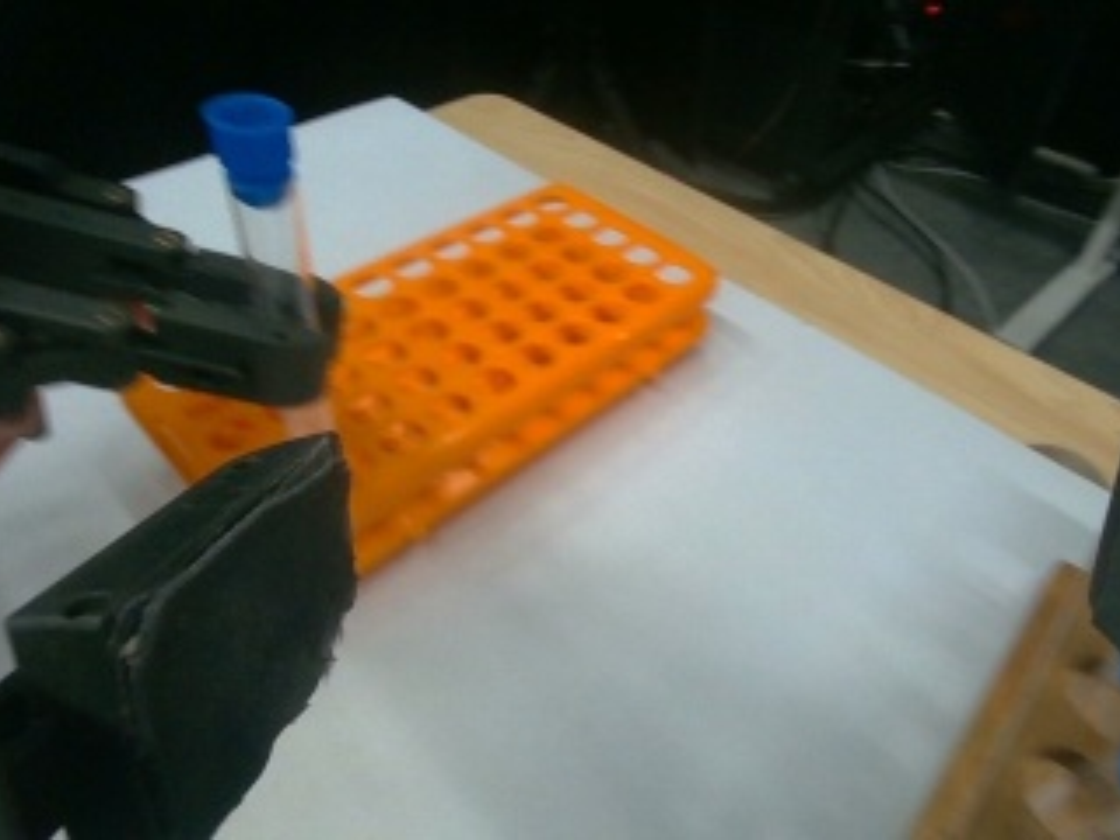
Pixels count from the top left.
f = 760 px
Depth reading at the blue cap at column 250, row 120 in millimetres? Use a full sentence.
The image puts the blue cap at column 250, row 120 at a depth of 159 mm.

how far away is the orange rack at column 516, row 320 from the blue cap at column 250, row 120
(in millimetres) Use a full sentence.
Measured in 3D, the distance from the blue cap at column 250, row 120 to the orange rack at column 516, row 320 is 185 mm.

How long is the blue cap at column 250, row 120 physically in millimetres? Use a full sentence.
Based on the photo, the length of the blue cap at column 250, row 120 is estimated at 24 mm.

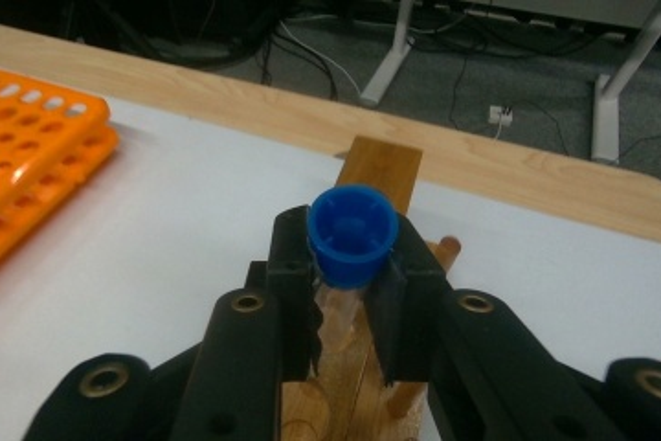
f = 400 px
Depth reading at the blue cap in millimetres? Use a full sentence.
The image puts the blue cap at a depth of 87 mm.

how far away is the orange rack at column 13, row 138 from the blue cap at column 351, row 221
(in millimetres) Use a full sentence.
Measured in 3D, the distance from the blue cap at column 351, row 221 to the orange rack at column 13, row 138 is 283 mm.

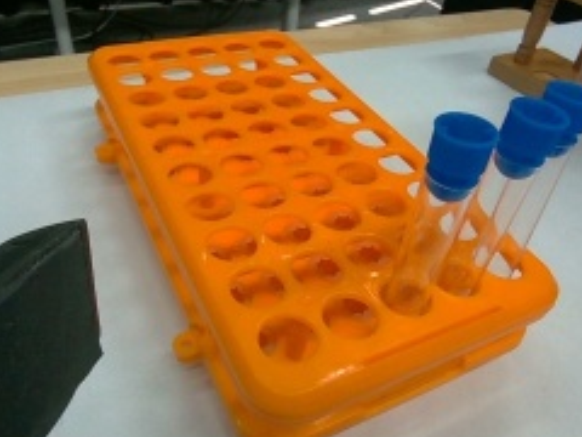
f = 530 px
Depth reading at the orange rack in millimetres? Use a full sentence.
The image puts the orange rack at a depth of 225 mm.

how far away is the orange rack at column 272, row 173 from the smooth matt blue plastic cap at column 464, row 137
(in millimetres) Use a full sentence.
Measured in 3D, the distance from the smooth matt blue plastic cap at column 464, row 137 to the orange rack at column 272, row 173 is 104 mm.

